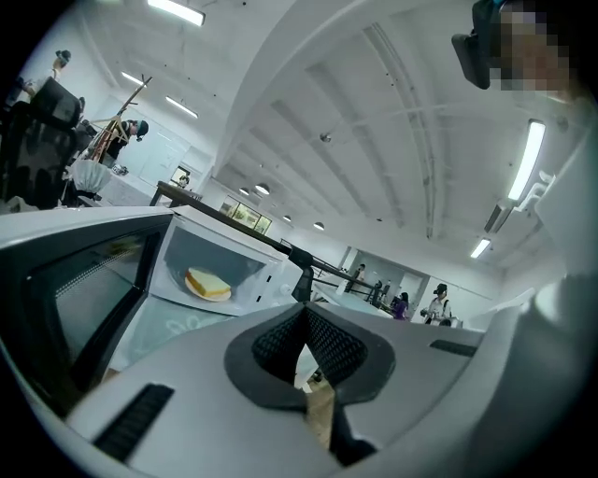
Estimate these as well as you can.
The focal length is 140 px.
> The point at column 309, row 121 and the point at column 348, row 249: distance?
Options: 9.7 m | 6.7 m | 4.7 m | 3.2 m
4.7 m
> Estimate the distance from the camera to the point at column 348, row 249.
Options: 2.1 m | 5.6 m | 3.4 m | 1.3 m
5.6 m
> How far back from the lens is the white plate located at column 220, row 298?
Options: 0.7 m | 0.4 m
0.4 m
> what is distance between the point at column 250, row 292 and the point at column 263, row 224
Options: 2.8 m | 5.7 m | 12.0 m | 1.3 m
5.7 m
> Depth estimate for the point at column 193, row 321, please.
Options: 0.2 m | 0.3 m
0.3 m
> How far away does the point at column 250, row 292 sit from the point where this was shot?
Options: 1.7 m | 0.4 m | 0.9 m
0.4 m
